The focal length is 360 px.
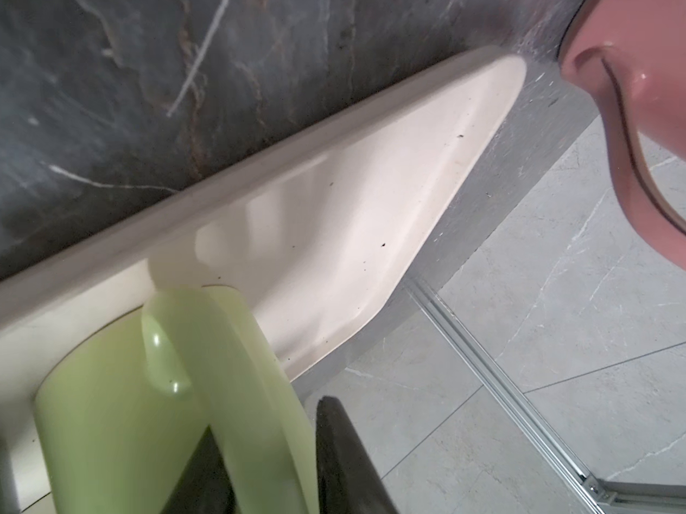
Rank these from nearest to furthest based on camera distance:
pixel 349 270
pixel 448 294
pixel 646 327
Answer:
pixel 349 270 < pixel 646 327 < pixel 448 294

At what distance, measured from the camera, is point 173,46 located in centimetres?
5.7

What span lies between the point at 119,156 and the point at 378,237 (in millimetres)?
157

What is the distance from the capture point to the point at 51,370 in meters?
0.097

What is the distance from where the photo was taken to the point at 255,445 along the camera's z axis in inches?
2.98

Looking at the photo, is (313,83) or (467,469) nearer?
(313,83)

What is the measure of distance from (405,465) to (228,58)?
80.8cm

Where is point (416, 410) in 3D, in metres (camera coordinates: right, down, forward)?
(0.136, 0.282, 0.803)

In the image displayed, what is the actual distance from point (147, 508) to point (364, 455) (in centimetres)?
5.6

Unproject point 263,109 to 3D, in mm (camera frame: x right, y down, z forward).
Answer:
(-19, -33, 82)

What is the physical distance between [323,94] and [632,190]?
0.125 metres

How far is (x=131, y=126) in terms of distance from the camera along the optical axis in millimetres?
62

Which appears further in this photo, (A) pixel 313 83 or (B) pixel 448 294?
(B) pixel 448 294

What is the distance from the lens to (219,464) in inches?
2.97

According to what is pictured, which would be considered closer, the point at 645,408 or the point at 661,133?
the point at 661,133

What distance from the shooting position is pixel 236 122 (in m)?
0.079

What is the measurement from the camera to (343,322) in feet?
1.075

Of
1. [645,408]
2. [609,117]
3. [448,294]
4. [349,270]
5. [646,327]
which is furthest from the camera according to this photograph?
[448,294]

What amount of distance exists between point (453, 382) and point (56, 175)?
86.6cm

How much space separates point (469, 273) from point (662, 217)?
60.6cm

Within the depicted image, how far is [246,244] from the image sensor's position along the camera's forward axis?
0.117 metres

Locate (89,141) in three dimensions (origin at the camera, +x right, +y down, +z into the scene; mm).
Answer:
(-46, -20, 58)

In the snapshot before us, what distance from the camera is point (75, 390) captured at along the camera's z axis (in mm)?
94
